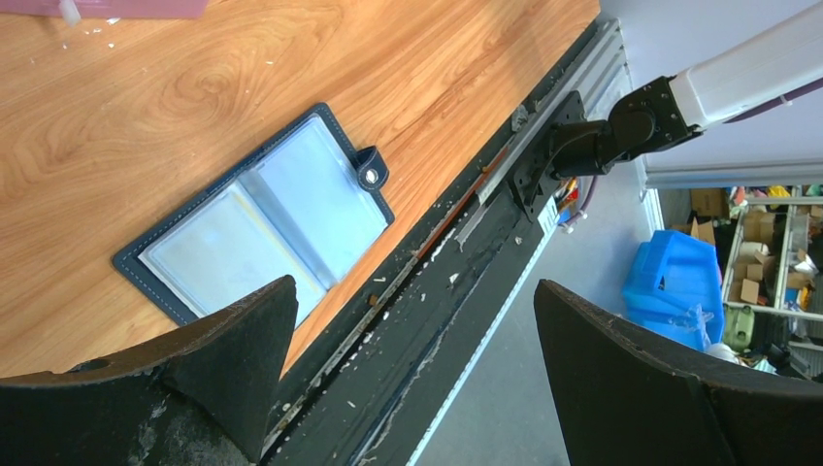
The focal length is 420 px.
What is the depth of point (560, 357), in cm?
12.2
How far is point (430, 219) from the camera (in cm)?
37.7
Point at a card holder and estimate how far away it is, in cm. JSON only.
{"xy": [292, 214], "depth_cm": 26.4}
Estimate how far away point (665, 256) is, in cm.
71.1
